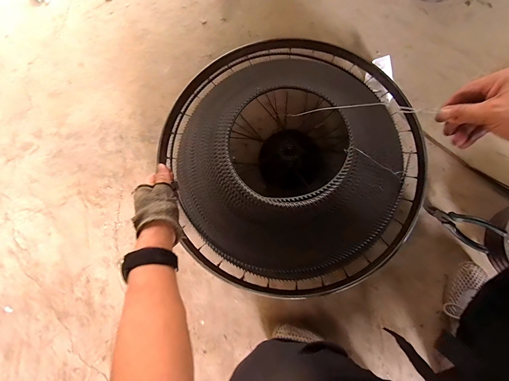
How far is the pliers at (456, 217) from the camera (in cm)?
65.1
